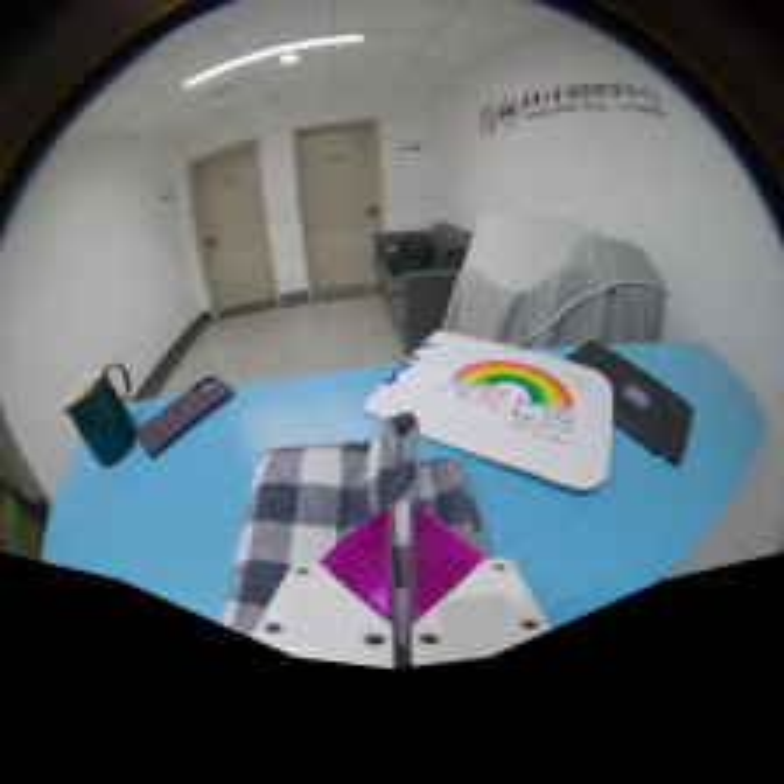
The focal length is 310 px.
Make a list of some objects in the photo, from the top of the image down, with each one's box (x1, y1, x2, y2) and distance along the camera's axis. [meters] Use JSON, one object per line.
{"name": "beige door", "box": [298, 122, 382, 294], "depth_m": 2.803}
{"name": "beige door", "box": [192, 144, 276, 312], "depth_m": 2.732}
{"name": "gray sofa", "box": [374, 220, 472, 354], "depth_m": 1.647}
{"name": "black bag", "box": [385, 238, 434, 276], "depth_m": 2.431}
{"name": "white rainbow board", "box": [364, 332, 612, 490], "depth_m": 0.333}
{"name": "purple smartphone", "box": [136, 374, 234, 455], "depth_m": 0.391}

